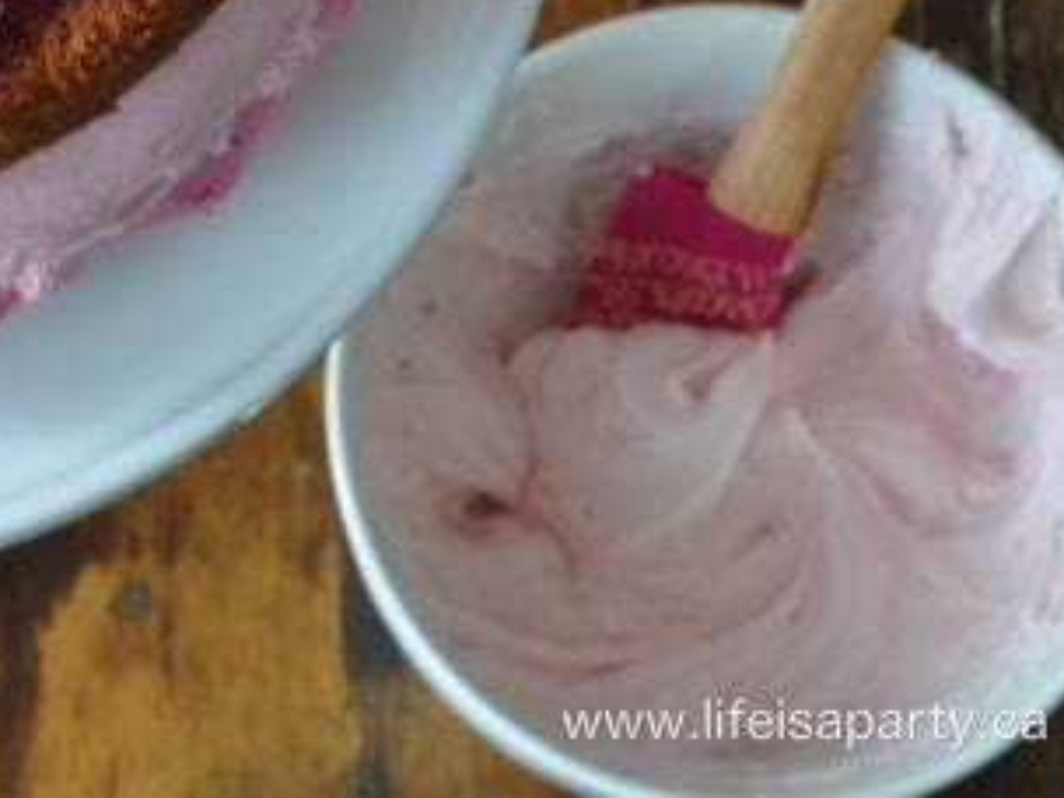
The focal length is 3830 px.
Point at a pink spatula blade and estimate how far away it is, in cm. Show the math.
Location: (680, 260)
Endpoints: (596, 250), (782, 274)
Size in pixels = √((782 − 596)² + (274 − 250)²) = 188 px
Real size ≈ 4.3 cm
Distance from the camera = focal length × real size ÷ size in pixels = 3830 × 4.3 ÷ 188 = 87.6 cm
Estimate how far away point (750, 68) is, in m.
0.880
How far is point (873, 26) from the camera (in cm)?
84.7
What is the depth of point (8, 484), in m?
0.762
